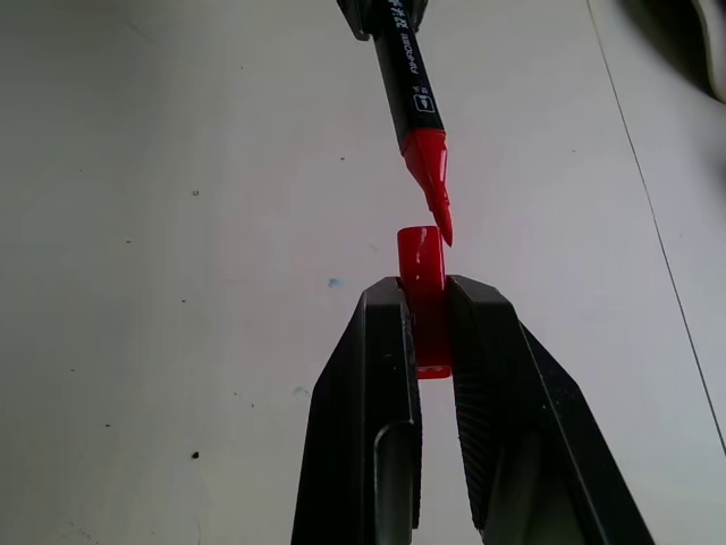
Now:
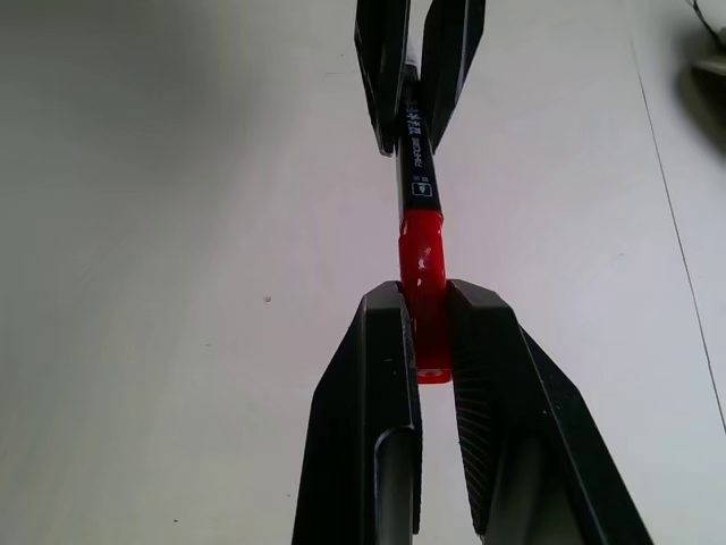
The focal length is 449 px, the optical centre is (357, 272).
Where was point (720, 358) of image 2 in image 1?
[665, 229]
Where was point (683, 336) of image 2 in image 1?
[631, 211]
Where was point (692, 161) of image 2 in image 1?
[625, 55]
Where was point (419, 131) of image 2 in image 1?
moved
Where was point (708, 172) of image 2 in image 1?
[640, 64]
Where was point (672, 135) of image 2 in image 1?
[604, 30]
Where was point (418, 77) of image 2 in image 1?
out of view
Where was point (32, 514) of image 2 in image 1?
out of view
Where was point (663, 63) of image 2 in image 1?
out of view
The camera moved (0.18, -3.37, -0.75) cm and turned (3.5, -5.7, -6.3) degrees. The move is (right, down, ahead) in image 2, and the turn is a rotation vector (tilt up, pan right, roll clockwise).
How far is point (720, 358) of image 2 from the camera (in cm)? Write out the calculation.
Match in image 1: (665, 229)
Lens distortion: small
Corrected for the turn = (665, 229) rotated by (-3.5, 5.7, 6.3) degrees = (737, 293)
Disparity in y = 293 − 358 = -65 px
Pixels from centre = 293 − 272 = 21 px
Depth = (focal length × move down − pixels from centre × move ahead) ÷ disparity = (449 × (-3.37) − 21 × (-0.75)) ÷ (-65) = (-1513.13 − (-15.75)) ÷ (-65) = -1497.38 ÷ (-65) = 23.0 cm
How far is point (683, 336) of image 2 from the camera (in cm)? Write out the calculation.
Match in image 1: (631, 211)
Lens distortion: small
Corrected for the turn = (631, 211) rotated by (-3.5, 5.7, 6.3) degrees = (699, 270)
Disparity in y = 270 − 336 = -66 px
Pixels from centre = 270 − 272 = -2 px
Depth = (focal length × move down − pixels from centre × move ahead) ÷ disparity = (449 × (-3.37) − (-2) × (-0.75)) ÷ (-66) = (-1513.13 − 1.5) ÷ (-66) = -1514.63 ÷ (-66) = 22.9 cm
